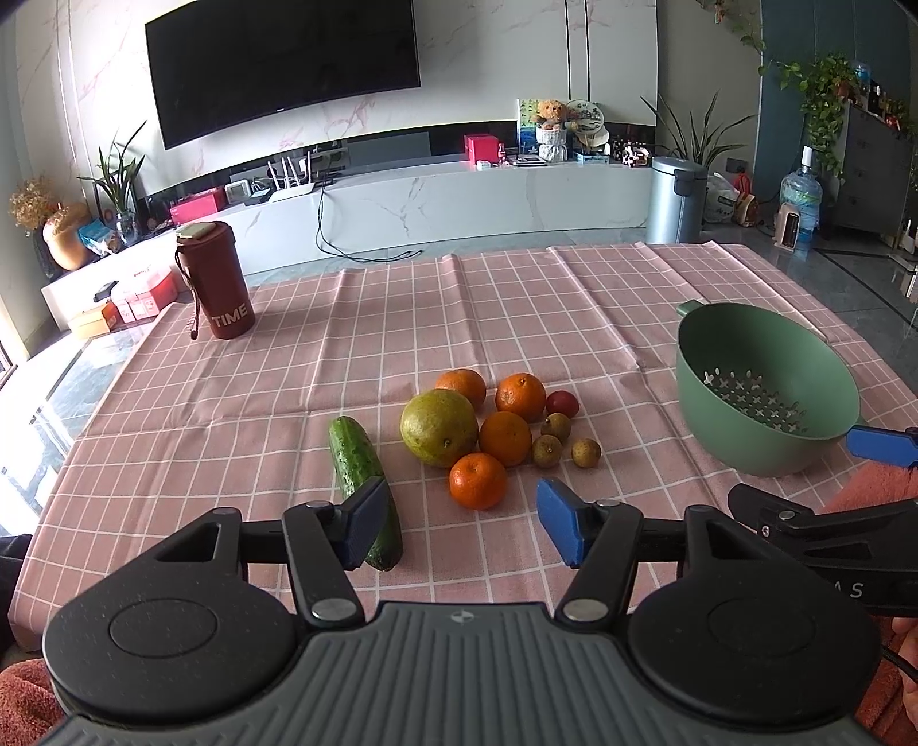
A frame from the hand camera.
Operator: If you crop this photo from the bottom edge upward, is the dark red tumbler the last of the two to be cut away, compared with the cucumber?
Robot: yes
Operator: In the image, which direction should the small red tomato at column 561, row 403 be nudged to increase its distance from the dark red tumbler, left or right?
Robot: right
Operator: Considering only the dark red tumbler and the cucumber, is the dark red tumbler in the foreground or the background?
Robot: the background
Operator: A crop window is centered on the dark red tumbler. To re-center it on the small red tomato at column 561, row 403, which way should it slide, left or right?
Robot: right
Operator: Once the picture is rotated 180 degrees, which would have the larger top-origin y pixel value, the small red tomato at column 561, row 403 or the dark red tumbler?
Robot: the dark red tumbler
